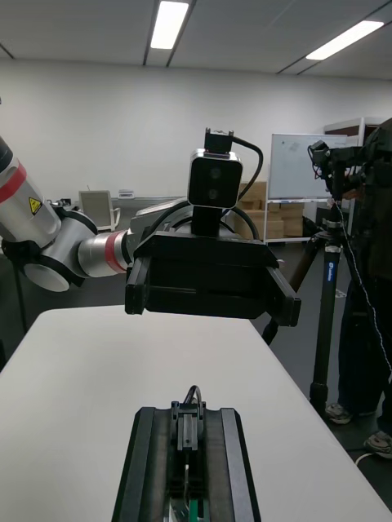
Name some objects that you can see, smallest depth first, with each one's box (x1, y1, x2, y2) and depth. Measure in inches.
- black video camera: [308, 119, 392, 201], 37.2 in
- black camera tripod: [262, 162, 347, 418], 39.8 in
- white office chair: [79, 191, 121, 232], 173.5 in
- whiteboard: [268, 134, 346, 199], 180.1 in
- cardboard box: [268, 203, 281, 213], 198.0 in
- cardboard box: [234, 210, 284, 239], 199.2 in
- cardboard box: [279, 203, 304, 219], 200.2 in
- cardboard box: [239, 181, 266, 202], 202.1 in
- cardboard box: [283, 218, 303, 237], 203.4 in
- cardboard box: [238, 200, 262, 210], 204.7 in

